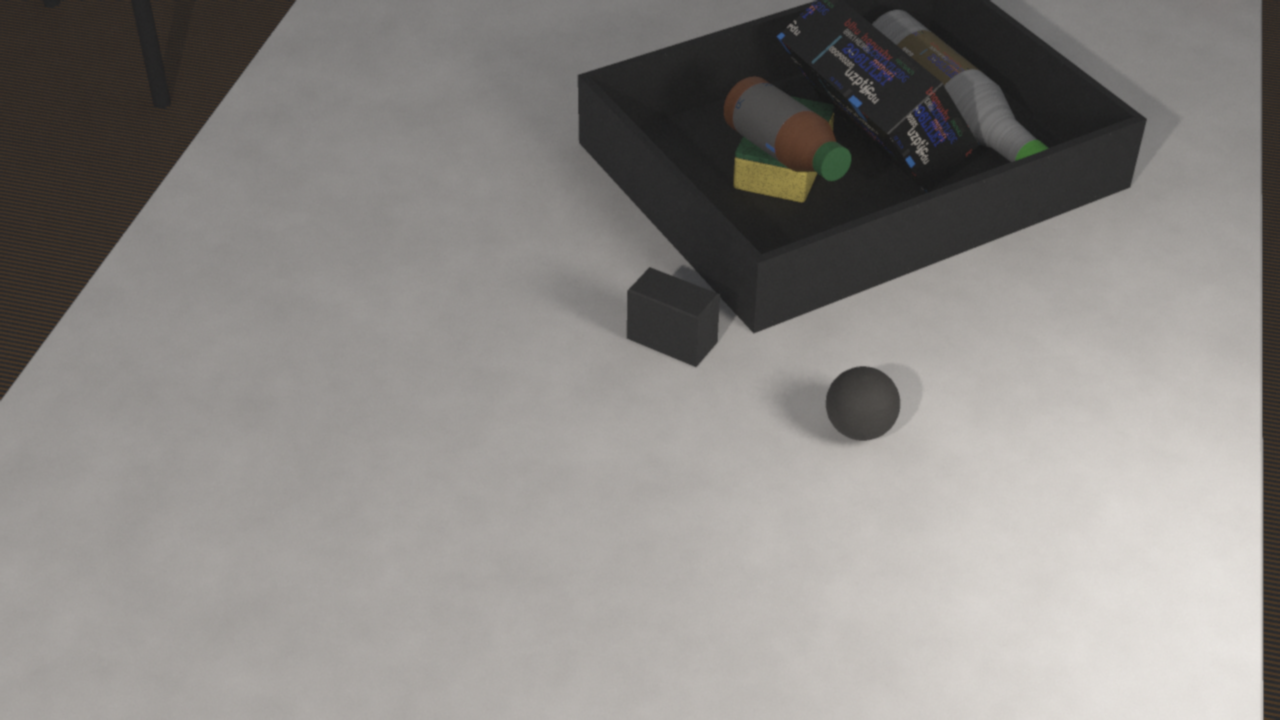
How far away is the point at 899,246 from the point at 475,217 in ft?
1.212

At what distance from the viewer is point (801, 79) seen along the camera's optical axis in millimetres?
1722

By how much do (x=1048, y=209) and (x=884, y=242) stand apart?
18.2 cm

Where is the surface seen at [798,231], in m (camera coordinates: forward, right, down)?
(1.552, 0.137, -0.111)

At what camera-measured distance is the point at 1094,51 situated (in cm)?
176.7

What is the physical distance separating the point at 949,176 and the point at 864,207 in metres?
0.093

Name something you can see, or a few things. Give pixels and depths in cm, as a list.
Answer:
- block (672, 316): 140.6 cm

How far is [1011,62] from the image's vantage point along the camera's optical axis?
5.527ft

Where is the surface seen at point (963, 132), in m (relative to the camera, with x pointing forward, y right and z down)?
(1.567, 0.283, -0.199)

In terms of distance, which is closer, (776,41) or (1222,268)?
(1222,268)

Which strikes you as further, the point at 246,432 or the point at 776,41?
the point at 776,41

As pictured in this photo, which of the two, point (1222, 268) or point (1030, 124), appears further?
point (1030, 124)

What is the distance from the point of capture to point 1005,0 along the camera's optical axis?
1.835 meters

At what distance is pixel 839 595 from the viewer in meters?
1.259

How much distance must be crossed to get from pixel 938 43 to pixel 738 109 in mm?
236

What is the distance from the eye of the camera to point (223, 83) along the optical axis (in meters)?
2.862

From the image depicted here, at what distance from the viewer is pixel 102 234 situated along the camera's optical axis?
8.468 ft

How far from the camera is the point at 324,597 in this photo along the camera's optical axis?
1254mm
